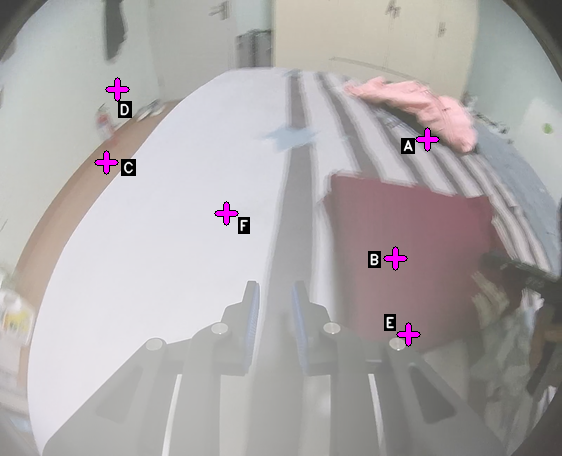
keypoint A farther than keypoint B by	9 in
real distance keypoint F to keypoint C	66 in
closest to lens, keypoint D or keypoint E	keypoint E
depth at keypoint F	9 in
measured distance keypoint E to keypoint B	3 in
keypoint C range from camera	48 in
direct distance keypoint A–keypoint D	85 in
